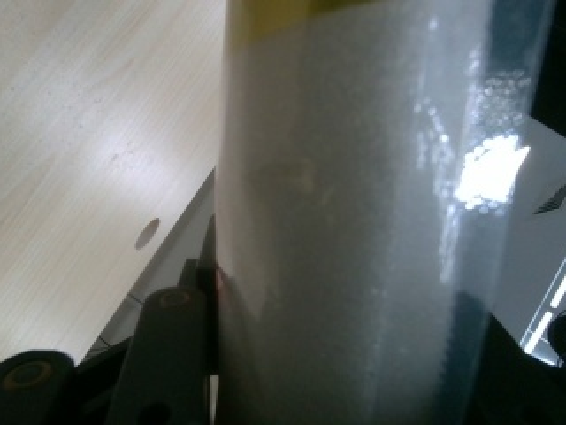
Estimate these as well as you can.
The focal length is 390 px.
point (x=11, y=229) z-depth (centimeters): 24.4
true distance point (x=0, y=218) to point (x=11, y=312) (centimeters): 11.5
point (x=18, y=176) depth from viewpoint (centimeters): 22.4
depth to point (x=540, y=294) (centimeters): 157.0
